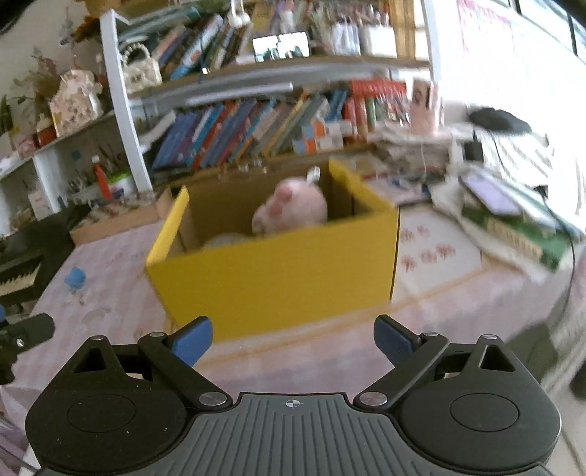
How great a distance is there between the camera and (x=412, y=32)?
617mm

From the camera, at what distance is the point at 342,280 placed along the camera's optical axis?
0.264 meters

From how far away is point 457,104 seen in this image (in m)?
1.016

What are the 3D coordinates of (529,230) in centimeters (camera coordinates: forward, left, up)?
(32.3, -38.2, 3.7)

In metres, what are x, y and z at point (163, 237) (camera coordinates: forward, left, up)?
(0.269, 0.140, 0.017)

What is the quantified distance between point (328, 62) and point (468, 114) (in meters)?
0.906

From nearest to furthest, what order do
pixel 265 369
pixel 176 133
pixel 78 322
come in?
1. pixel 265 369
2. pixel 78 322
3. pixel 176 133

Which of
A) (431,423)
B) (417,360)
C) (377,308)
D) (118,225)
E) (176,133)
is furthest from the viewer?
(176,133)

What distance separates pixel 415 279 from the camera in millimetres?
331

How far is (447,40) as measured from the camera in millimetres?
834

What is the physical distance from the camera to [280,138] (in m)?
0.783

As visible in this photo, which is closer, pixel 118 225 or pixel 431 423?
pixel 431 423

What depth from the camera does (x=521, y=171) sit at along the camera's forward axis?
2.894ft

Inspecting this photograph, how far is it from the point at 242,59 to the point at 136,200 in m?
0.475

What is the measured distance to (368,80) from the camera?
75.6cm

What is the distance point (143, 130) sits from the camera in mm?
706

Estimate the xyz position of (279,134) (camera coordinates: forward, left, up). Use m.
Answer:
(0.774, 0.045, 0.361)

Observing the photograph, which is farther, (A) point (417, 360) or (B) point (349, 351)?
(B) point (349, 351)

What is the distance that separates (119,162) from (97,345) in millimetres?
995

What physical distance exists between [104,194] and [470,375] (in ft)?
2.951

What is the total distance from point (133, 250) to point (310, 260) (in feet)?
1.408

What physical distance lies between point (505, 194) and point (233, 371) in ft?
1.736

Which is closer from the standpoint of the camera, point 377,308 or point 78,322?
point 377,308
